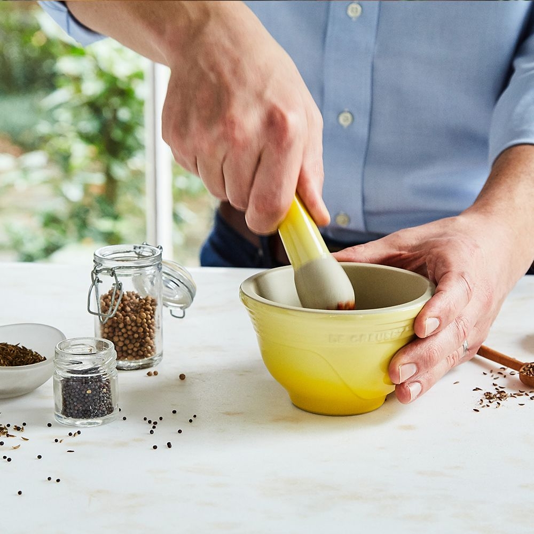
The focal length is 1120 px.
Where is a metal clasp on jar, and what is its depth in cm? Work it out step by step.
Position in the image: (97, 294)
Edges: (100, 265), (104, 323)
Apparent size = sqrt((104 - 100)**2 + (323 - 265)**2) = 58 px
Real size ~ 3.8 cm
Depth = focal length * real size / apparent size = 1120 * 3.8 / 58 = 73.4 cm
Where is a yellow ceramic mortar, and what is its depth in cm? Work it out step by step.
Position in the image: (336, 337)
Edges: (260, 348), (413, 324)
Apparent size = sqrt((413 - 260)**2 + (348 - 324)**2) = 155 px
Real size ~ 9.0 cm
Depth = focal length * real size / apparent size = 1120 * 9.0 / 155 = 65.0 cm
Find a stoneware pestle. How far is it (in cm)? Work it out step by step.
Position in the image: (313, 263)
Edges: (291, 204), (336, 309)
Apparent size = sqrt((336 - 291)**2 + (309 - 204)**2) = 114 px
Real size ~ 7.0 cm
Depth = focal length * real size / apparent size = 1120 * 7.0 / 114 = 68.8 cm
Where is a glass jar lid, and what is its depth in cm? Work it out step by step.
Position in the image: (177, 287)
Edges: (172, 261), (182, 316)
Apparent size = sqrt((182 - 172)**2 + (316 - 261)**2) = 56 px
Real size ~ 3.9 cm
Depth = focal length * real size / apparent size = 1120 * 3.9 / 56 = 78.0 cm
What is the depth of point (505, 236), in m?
0.762
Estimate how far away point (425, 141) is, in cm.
91.3
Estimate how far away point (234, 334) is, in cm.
78.9
